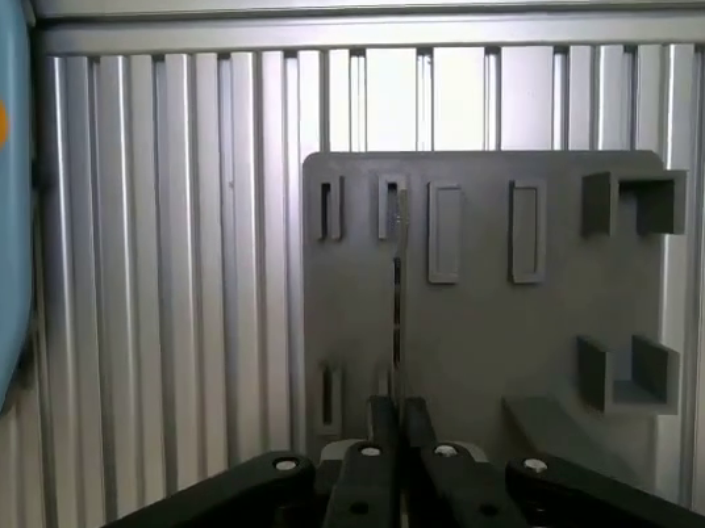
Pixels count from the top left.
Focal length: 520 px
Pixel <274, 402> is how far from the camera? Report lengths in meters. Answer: Roughly 0.321 m from the viewpoint.
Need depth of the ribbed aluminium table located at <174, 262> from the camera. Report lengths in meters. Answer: Estimated at 0.317 m.
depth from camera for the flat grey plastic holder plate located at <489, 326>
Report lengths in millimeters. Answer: That's 302 mm.
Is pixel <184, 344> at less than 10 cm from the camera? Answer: No
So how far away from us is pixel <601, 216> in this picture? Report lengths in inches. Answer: Looks like 10.5 in.
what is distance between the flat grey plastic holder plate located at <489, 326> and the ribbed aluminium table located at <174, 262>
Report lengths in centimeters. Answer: Roughly 19.4 cm in a straight line.
